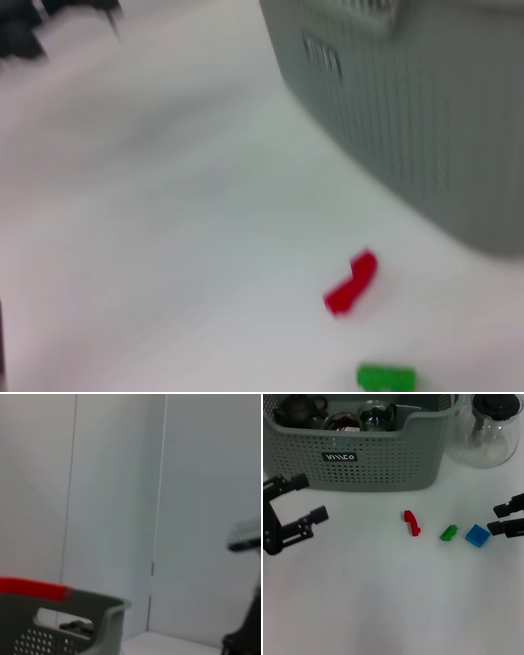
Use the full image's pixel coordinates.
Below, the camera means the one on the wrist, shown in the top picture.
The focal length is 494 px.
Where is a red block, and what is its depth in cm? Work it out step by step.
Pixel: (352, 284)
Endpoints: (331, 312), (374, 255)
Apparent size = √((374 - 331)² + (312 - 255)²) = 71 px
Real size ≈ 5.0 cm
Depth = focal length · real size / apparent size = 494 · 5.0 / 71 = 34.8 cm
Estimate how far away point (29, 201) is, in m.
0.52
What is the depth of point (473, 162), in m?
0.26
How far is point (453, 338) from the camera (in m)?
0.30
